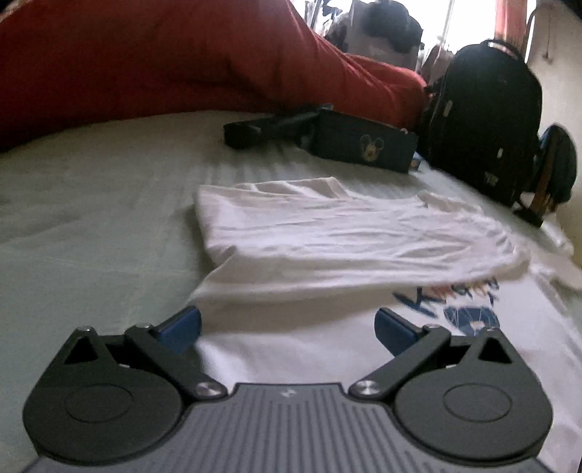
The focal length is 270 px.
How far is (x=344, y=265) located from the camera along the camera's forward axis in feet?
0.68

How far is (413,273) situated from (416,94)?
0.65 meters

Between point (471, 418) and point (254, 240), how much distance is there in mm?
188

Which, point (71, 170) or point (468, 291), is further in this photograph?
point (71, 170)

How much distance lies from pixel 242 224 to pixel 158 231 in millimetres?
73

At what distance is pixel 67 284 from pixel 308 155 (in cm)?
38.4

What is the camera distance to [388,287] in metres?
0.20

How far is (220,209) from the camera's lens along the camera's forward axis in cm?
23.8

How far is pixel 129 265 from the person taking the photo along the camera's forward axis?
17.0cm

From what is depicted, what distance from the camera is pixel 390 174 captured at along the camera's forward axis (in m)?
0.44

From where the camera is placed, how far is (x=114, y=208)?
0.22 meters

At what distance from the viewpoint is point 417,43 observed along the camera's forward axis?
131.5 cm

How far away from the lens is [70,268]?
0.15 meters

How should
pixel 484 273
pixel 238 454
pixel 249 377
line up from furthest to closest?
pixel 484 273 > pixel 249 377 > pixel 238 454

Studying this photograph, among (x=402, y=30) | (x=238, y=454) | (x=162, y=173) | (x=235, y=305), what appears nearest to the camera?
(x=238, y=454)

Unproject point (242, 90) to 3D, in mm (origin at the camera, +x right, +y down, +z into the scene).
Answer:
(-104, -349, 537)

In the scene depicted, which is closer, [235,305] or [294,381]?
[294,381]

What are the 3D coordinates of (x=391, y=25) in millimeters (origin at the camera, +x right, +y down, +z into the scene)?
(654, -1384, 1192)

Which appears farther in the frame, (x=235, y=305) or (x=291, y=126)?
(x=291, y=126)

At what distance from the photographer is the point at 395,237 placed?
259 mm

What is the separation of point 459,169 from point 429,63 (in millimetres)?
1569

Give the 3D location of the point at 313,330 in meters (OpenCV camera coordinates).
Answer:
(0.015, 0.051, 0.156)

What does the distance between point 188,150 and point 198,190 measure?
0.493 feet
